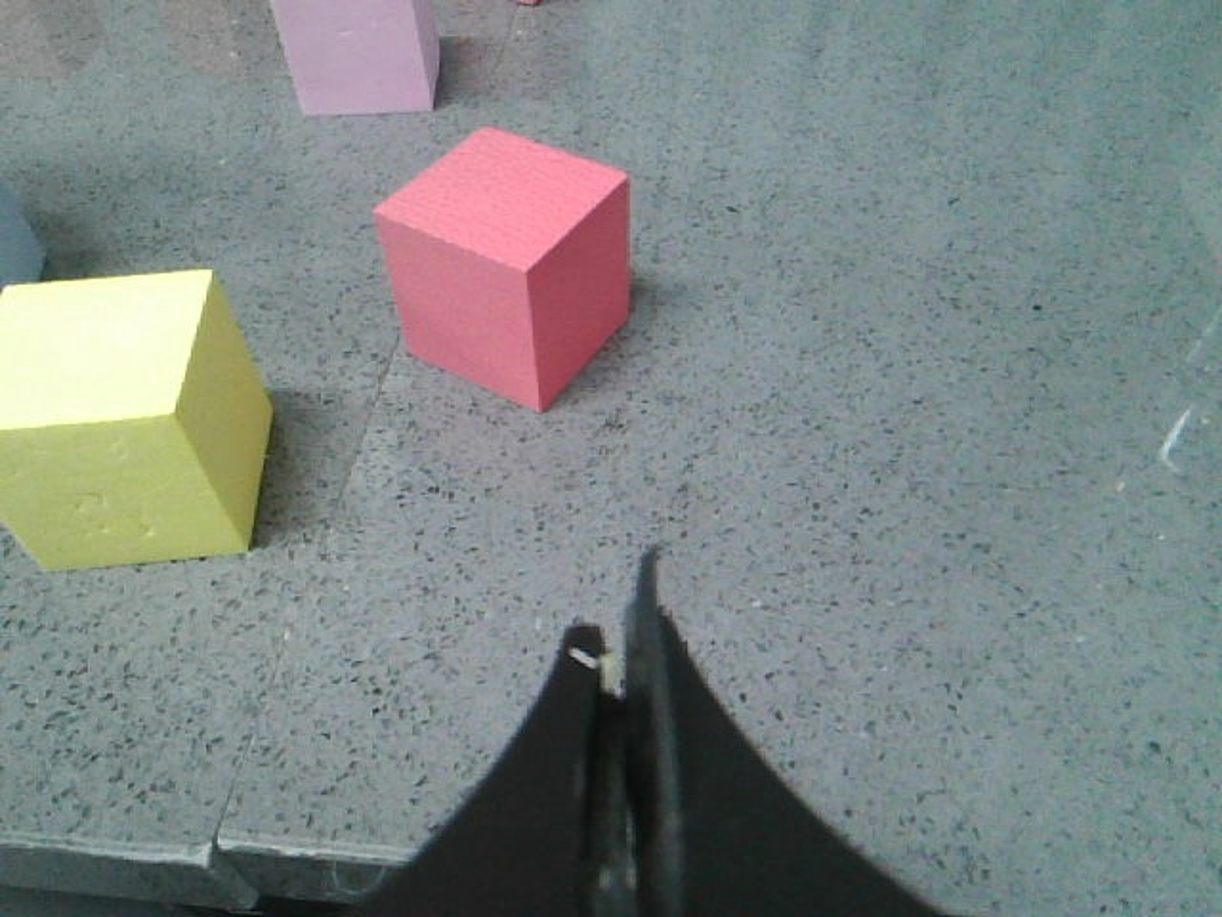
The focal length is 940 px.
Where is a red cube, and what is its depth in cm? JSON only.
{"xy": [506, 237], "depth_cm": 28.9}
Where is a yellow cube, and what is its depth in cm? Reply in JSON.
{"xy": [134, 400], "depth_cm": 24.4}
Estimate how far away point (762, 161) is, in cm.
42.7
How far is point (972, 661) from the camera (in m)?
0.258
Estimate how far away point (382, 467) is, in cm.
30.8
